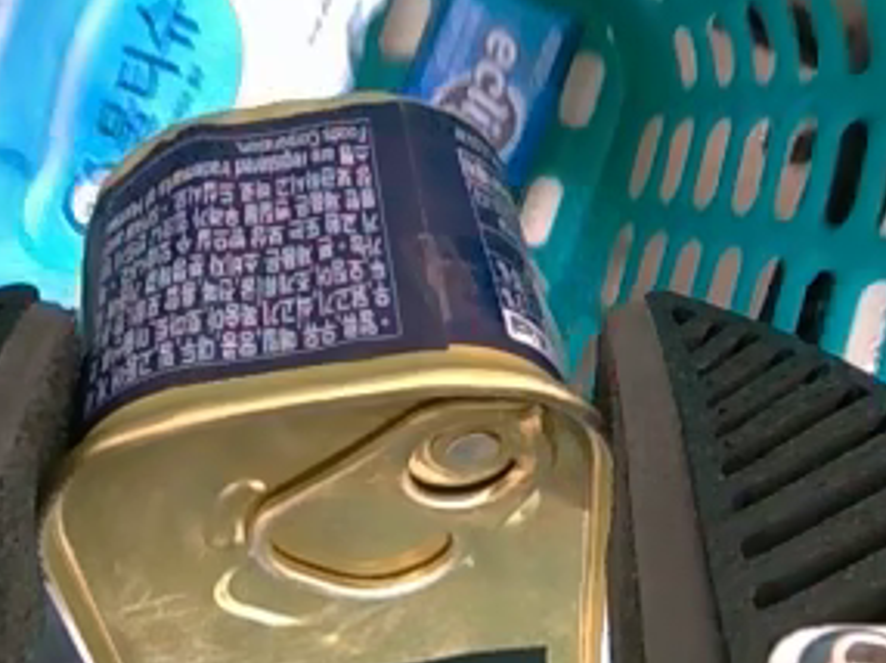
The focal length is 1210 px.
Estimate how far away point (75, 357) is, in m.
0.121
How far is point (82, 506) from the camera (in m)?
0.114
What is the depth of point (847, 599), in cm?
8.1
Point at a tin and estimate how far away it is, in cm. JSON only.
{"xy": [329, 515], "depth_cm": 11.8}
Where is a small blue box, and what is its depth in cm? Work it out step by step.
Location: (500, 48)
Edges: (427, 50), (552, 104)
Apparent span = √((552 - 427)² + (104 - 50)²) = 136 px
True span ≈ 3.6 cm
Depth = focal length · true span / apparent span = 1210 · 3.6 / 136 = 32.0 cm
